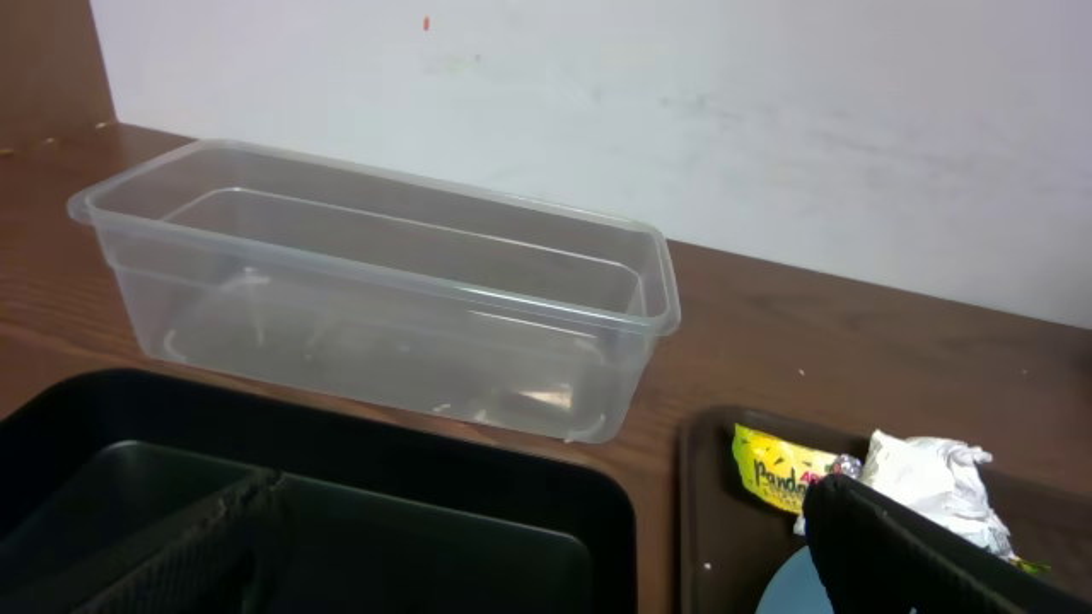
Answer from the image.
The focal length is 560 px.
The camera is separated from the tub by 28.5 cm.
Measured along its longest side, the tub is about 28.7 cm.
